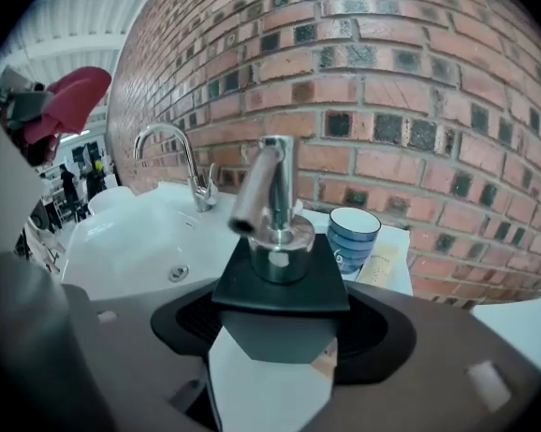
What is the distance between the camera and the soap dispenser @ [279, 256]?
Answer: 6.9 centimeters
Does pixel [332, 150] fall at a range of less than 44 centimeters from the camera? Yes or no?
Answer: yes
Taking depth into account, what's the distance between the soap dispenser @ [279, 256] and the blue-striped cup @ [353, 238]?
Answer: 14.2 centimeters
